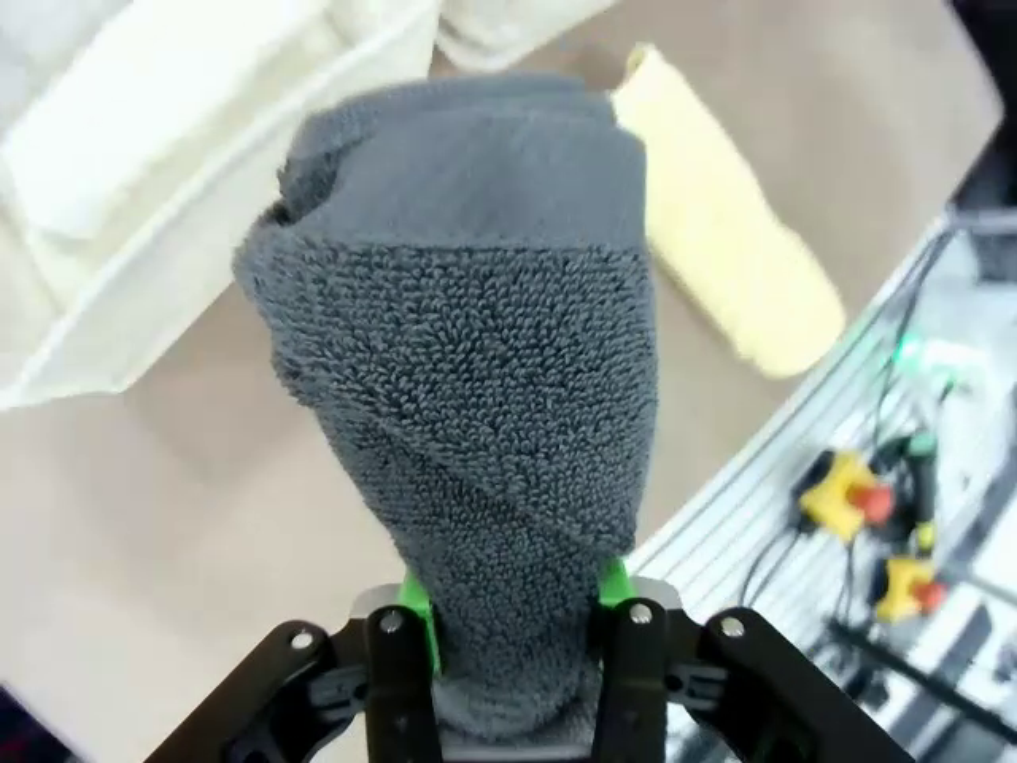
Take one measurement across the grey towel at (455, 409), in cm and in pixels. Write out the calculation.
True size ≈ 5.7 cm
Edges: (319, 417), (655, 398)
Apparent size = √((655 - 319)² + (417 - 398)²) = 337 px
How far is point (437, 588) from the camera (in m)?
0.10
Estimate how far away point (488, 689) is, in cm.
11.3
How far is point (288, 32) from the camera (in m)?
0.30
